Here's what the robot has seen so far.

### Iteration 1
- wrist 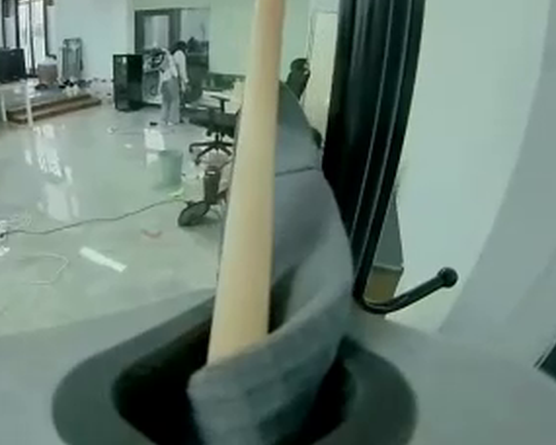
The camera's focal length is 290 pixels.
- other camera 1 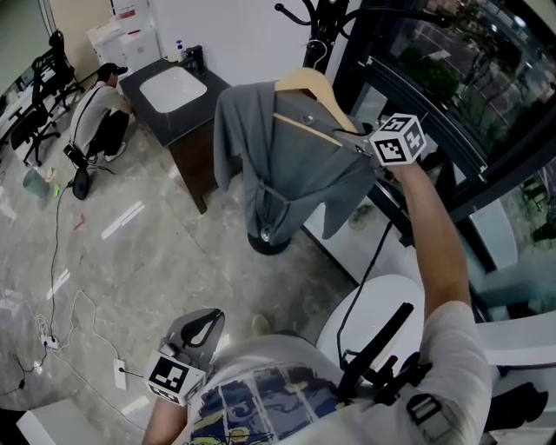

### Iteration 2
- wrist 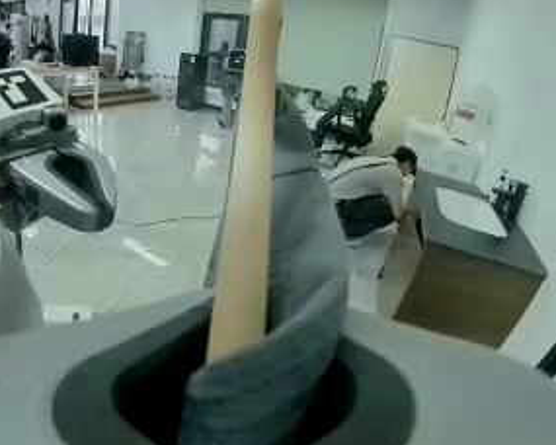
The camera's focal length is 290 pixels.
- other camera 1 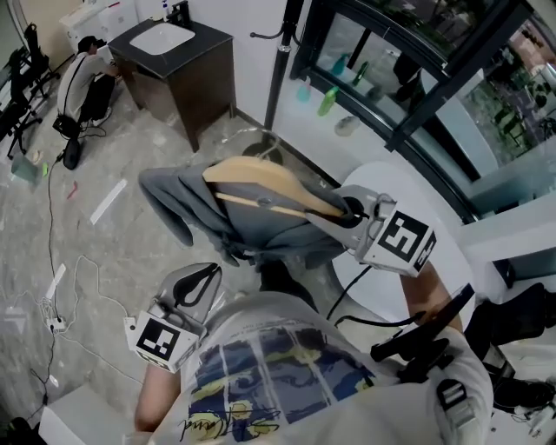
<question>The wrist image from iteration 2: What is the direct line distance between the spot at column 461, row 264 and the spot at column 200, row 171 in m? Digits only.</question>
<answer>2.36</answer>
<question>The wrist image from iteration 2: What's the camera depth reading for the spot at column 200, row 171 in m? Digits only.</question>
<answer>2.76</answer>
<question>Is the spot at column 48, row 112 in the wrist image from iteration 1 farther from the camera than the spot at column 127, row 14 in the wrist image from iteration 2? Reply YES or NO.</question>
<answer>NO.</answer>
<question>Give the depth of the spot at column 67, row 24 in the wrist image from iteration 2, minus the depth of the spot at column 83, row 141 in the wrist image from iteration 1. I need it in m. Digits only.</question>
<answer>1.03</answer>
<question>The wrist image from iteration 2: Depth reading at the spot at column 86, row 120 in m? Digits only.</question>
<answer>3.36</answer>
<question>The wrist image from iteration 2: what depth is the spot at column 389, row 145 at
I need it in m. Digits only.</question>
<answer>3.96</answer>
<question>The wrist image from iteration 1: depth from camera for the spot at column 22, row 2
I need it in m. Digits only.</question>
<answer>3.28</answer>
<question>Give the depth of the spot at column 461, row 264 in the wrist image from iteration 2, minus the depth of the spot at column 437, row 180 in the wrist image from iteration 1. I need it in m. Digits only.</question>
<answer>0.32</answer>
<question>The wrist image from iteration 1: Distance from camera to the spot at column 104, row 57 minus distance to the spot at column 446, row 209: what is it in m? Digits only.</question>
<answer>3.57</answer>
